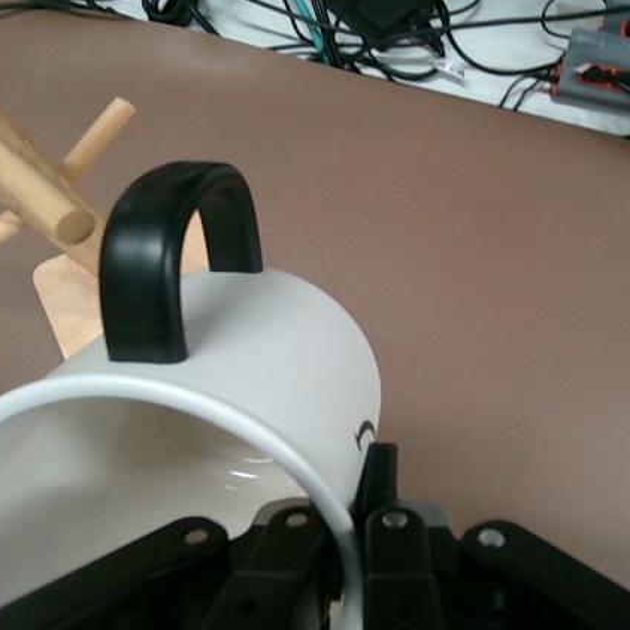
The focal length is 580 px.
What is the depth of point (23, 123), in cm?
50.1
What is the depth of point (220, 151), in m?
0.514
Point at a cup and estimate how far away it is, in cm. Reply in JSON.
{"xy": [224, 405], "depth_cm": 10.8}
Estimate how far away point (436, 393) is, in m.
0.475
